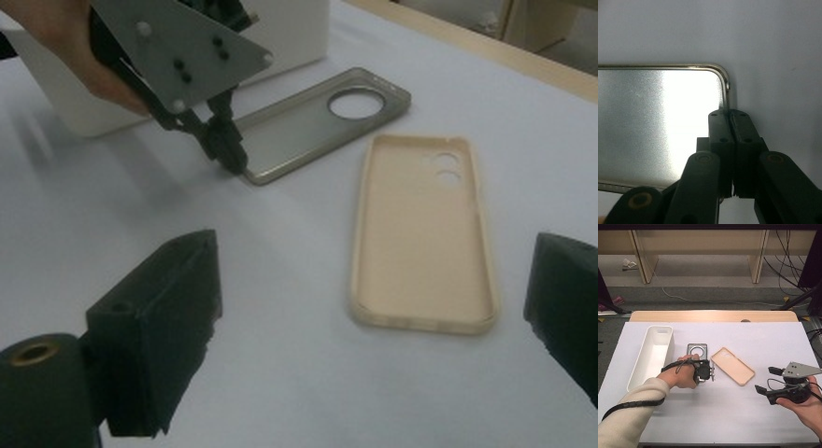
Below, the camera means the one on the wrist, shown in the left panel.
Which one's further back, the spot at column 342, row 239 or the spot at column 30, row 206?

The spot at column 30, row 206 lies farther out.

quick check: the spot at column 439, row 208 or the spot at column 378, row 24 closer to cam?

The spot at column 439, row 208, by the look of it.

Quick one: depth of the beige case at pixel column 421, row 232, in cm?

Roughly 25.8 cm.

